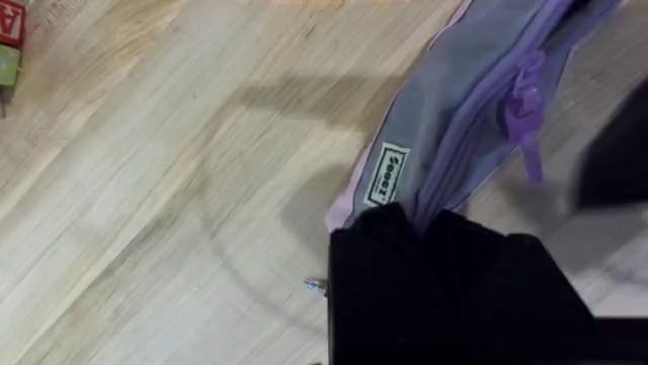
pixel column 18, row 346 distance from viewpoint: 331 mm
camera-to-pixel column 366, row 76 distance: 278 mm
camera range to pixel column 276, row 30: 279 mm
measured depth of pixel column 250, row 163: 294 mm
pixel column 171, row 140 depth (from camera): 296 mm
